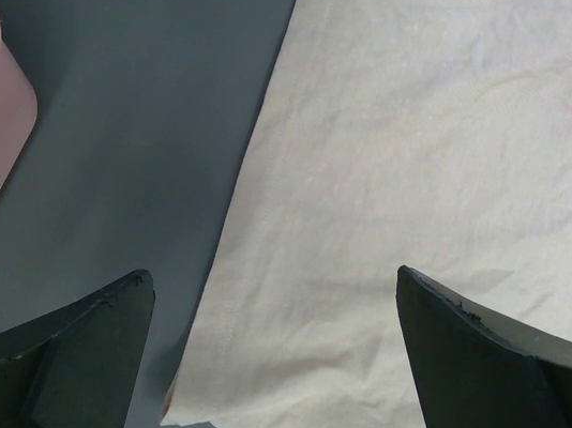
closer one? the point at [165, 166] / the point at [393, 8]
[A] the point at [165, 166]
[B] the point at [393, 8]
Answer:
[A]
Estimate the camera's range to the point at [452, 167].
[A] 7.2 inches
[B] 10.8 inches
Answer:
[B]
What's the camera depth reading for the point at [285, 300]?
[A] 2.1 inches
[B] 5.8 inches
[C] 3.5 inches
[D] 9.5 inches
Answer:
[D]
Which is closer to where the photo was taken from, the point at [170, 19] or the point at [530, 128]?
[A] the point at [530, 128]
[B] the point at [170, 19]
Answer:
[B]
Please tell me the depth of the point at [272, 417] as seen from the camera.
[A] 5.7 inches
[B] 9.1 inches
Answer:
[B]
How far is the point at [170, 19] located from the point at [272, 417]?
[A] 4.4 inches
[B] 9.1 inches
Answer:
[B]
